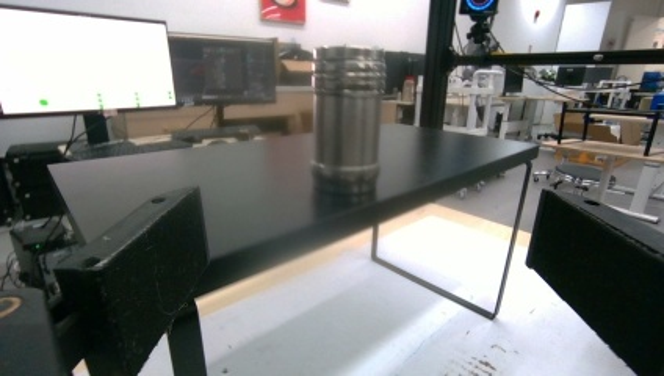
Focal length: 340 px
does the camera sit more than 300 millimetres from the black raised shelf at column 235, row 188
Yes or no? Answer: no
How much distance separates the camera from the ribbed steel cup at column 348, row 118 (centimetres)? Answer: Depth: 18.2 centimetres.
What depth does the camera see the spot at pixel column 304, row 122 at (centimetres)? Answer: 282.7 centimetres.
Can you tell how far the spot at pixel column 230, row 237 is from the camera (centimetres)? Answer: I'd estimate 14.5 centimetres.
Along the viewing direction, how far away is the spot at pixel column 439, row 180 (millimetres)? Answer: Roughly 232 millimetres from the viewpoint.
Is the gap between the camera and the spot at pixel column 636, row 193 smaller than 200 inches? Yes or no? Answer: yes
